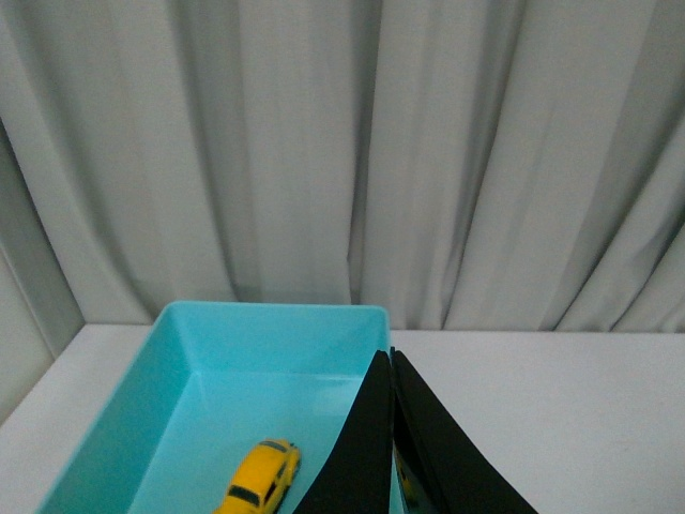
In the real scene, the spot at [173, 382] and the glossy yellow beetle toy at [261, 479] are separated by 17 centimeters, point to point.
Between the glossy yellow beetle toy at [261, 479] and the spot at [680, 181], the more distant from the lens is the spot at [680, 181].
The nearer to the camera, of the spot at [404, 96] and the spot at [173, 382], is the spot at [404, 96].
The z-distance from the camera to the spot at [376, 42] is 38 centimeters.
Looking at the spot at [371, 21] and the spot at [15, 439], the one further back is the spot at [15, 439].
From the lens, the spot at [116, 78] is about 40 centimeters away.
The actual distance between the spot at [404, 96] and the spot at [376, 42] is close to 5 centimeters.
